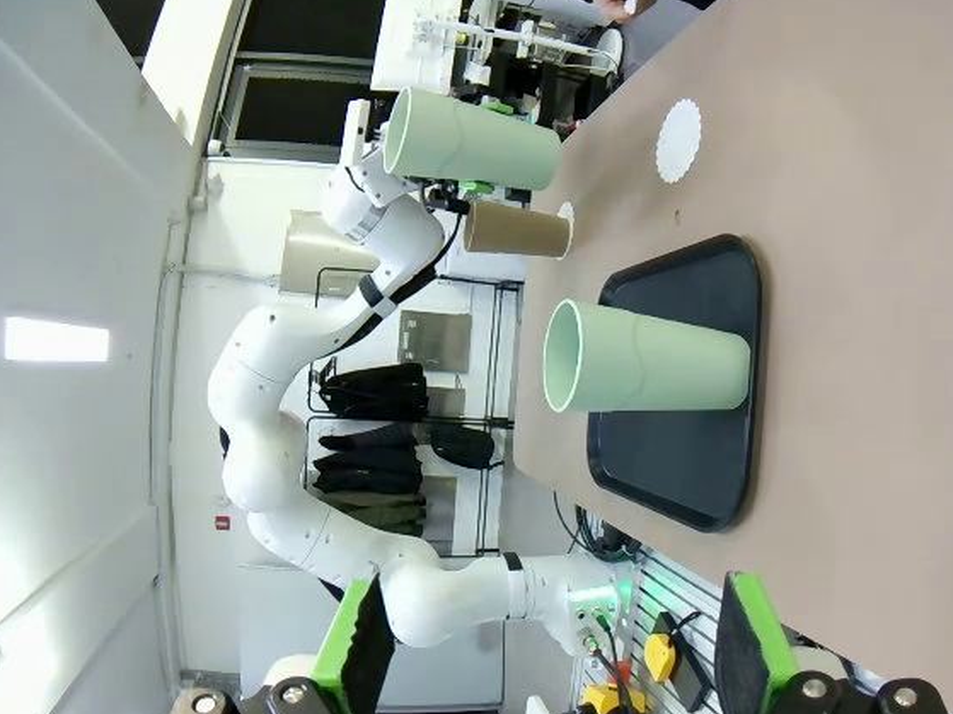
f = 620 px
Would you mind estimating how wide the tan cup is, in cm? Roughly is fine. 7
What's the depth of the tan cup in this frame, in cm? Roughly is fine. 90
